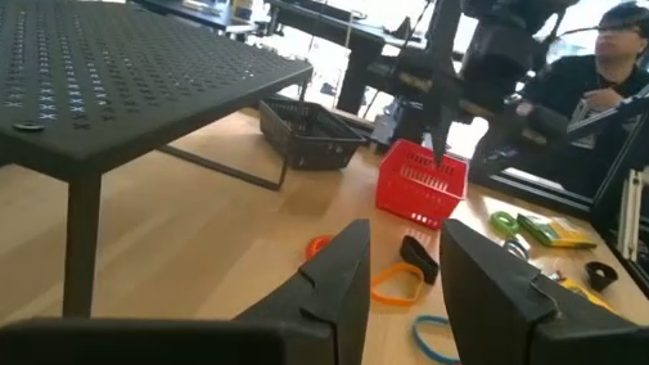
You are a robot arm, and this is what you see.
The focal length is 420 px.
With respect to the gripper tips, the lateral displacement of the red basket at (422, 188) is two inches to the right.
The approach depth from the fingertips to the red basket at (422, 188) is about fifteen inches.
